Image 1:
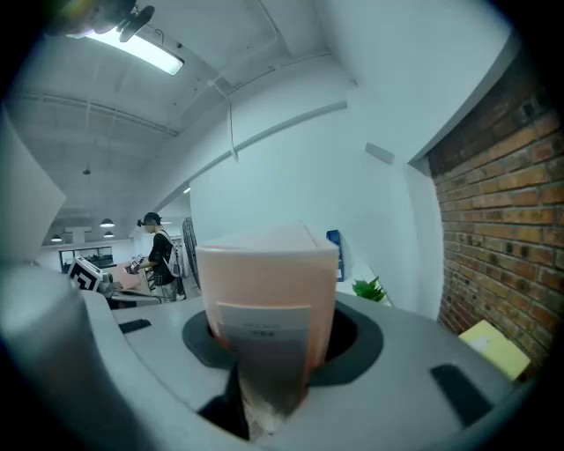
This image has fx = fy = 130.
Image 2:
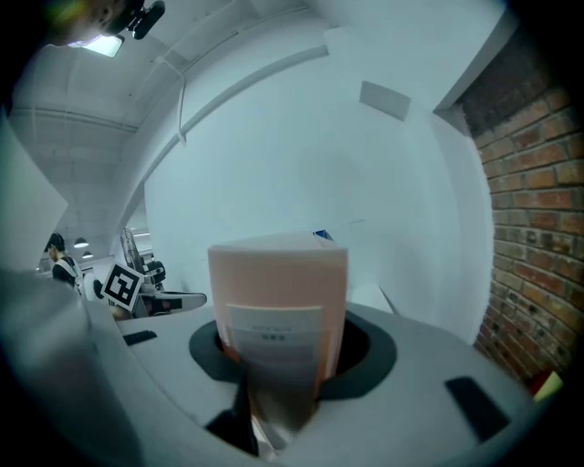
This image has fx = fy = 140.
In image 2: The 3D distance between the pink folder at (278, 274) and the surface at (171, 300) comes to 11.0in.
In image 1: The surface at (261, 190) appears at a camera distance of 49.5in.
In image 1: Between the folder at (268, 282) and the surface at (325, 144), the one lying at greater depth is the surface at (325, 144).
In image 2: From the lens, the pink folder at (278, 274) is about 2.0in away.
